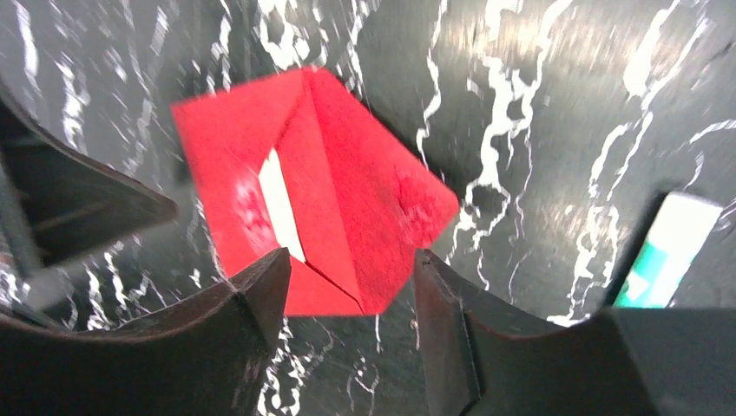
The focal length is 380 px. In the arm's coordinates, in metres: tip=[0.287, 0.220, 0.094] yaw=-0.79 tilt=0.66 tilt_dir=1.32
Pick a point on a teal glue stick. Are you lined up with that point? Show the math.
Teal glue stick: at (688, 214)
Spot straight below the gripper: (393, 211)
Gap right in the picture ≈ 0.132 m
Gap up in the picture ≈ 0.010 m
Picture right, in the arm's axes = (cos(yaw), sin(yaw)) = (cos(-0.79), sin(-0.79)) = (0.704, -0.710)
Picture up, in the arm's axes = (-sin(yaw), cos(yaw)) = (0.710, 0.704)
Move = gap right × picture right + gap up × picture up = 0.132 × (0.704, -0.710) + 0.010 × (0.710, 0.704) = (0.100, -0.087) m
New position = tip + move = (0.287, 0.220) + (0.100, -0.087) = (0.387, 0.133) m
Distance to move = √(0.100² + (-0.087)²) = 0.133 m
Lined up (within 0.02 m)? 0.133 ≥ 0.02, so no
